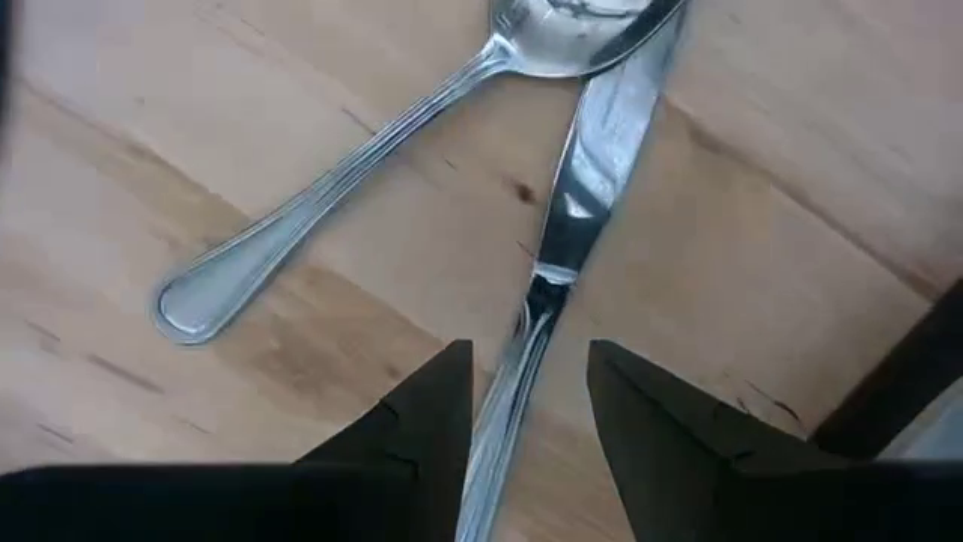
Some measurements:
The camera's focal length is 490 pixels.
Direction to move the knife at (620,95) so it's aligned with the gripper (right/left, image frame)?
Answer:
Left.
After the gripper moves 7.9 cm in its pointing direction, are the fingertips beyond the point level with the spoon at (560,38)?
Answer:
Yes.
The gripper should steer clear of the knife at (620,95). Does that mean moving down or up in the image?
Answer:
Down.
